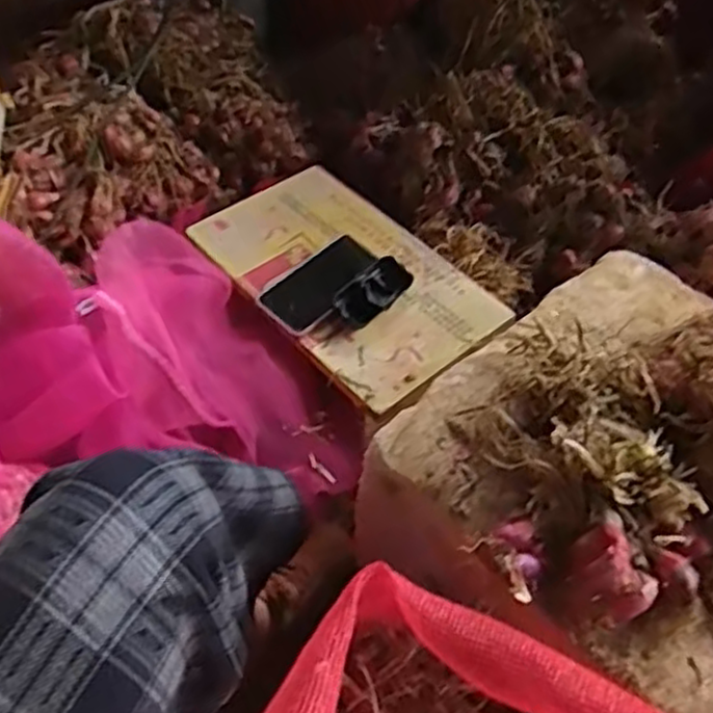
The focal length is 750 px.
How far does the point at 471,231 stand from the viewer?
3.292ft

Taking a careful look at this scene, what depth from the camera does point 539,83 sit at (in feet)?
3.929

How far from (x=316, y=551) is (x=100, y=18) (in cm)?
93.2

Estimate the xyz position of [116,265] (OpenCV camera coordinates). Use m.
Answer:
(-0.278, -0.105, 0.868)

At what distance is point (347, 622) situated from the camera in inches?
20.35

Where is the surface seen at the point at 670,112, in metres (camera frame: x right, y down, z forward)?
(0.586, -0.454, 1.396)

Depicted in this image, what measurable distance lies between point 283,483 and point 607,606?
0.272m

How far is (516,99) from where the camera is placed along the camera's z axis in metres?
1.135

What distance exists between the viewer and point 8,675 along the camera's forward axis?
14.07 inches

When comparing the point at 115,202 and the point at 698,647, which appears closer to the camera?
the point at 698,647

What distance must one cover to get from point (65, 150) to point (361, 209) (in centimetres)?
40.4

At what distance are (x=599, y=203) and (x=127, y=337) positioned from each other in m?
0.672

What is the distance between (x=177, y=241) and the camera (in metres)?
0.907

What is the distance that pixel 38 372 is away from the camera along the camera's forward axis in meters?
0.745

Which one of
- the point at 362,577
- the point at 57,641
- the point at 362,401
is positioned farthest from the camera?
the point at 362,401

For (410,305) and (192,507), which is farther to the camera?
(410,305)

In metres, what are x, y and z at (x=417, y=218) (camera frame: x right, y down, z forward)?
(0.090, -0.203, 1.105)

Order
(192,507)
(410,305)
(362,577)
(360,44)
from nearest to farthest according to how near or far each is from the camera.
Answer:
(192,507), (362,577), (410,305), (360,44)

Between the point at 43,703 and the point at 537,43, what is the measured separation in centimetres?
115.6

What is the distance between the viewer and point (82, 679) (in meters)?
0.367

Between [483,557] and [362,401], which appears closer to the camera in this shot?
[483,557]

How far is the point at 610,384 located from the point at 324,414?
347 mm

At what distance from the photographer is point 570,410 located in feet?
1.981
